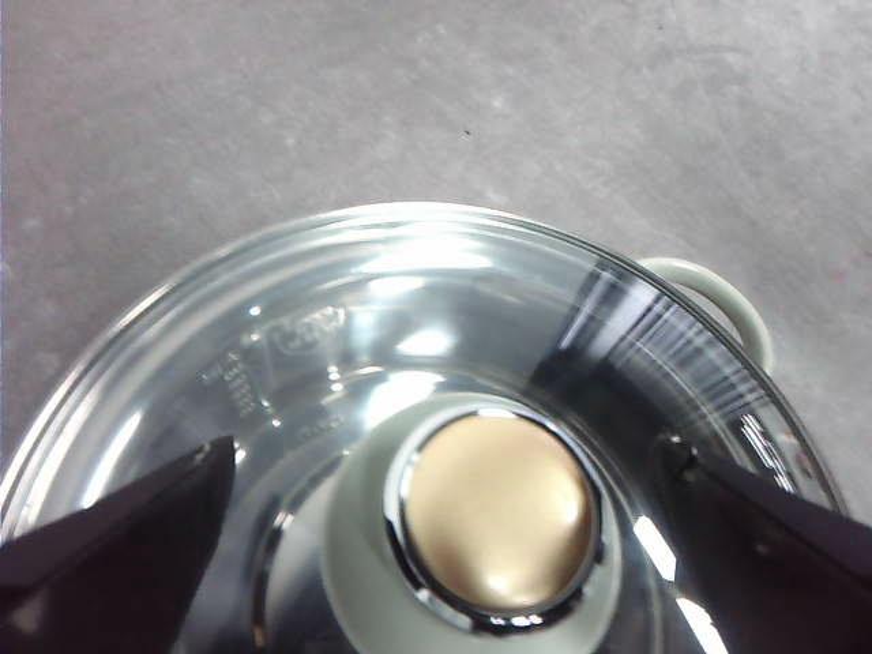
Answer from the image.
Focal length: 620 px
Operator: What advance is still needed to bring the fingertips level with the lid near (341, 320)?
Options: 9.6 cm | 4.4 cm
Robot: 9.6 cm
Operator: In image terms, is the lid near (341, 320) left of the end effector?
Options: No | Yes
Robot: Yes
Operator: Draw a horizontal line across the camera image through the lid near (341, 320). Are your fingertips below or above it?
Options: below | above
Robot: below
